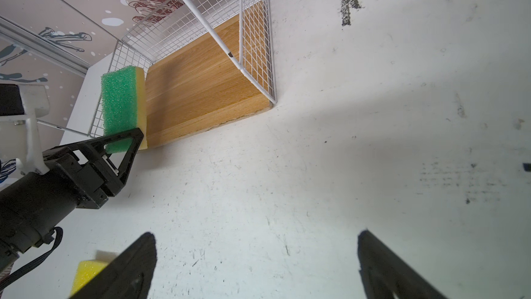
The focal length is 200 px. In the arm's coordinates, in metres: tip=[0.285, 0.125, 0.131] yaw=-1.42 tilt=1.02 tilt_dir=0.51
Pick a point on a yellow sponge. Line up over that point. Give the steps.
Yellow sponge: at (89, 267)
Spot straight below the gripper: (318, 236)
Offset right in the image ≈ -0.351 m
Offset up in the image ≈ -0.042 m
Image right, in the arm's axes = (cos(yaw), sin(yaw)) = (cos(-1.42), sin(-1.42)) = (0.150, -0.989)
Image up, in the arm's axes = (-sin(yaw), cos(yaw)) = (0.989, 0.150)
Move = offset right × image right + offset up × image up = -0.351 × (0.150, -0.989) + (-0.042) × (0.989, 0.150) = (-0.094, 0.341) m
New position = tip + move = (0.285, 0.125) + (-0.094, 0.341) = (0.191, 0.466) m
Distance to move = √((-0.094)² + 0.341²) = 0.354 m
Lined up already (within 0.02 m)? 0.354 ≥ 0.02, so no
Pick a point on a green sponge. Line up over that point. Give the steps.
Green sponge: at (123, 99)
Spot straight below the gripper: (318, 236)
Offset right in the image ≈ -0.240 m
Offset up in the image ≈ 0.168 m
Image right, in the arm's axes = (cos(yaw), sin(yaw)) = (cos(-1.42), sin(-1.42)) = (0.150, -0.989)
Image up, in the arm's axes = (-sin(yaw), cos(yaw)) = (0.989, 0.150)
Move = offset right × image right + offset up × image up = -0.240 × (0.150, -0.989) + 0.168 × (0.989, 0.150) = (0.130, 0.263) m
New position = tip + move = (0.285, 0.125) + (0.130, 0.263) = (0.415, 0.388) m
Distance to move = √(0.130² + 0.263²) = 0.293 m
Lined up already (within 0.02 m)? 0.293 ≥ 0.02, so no
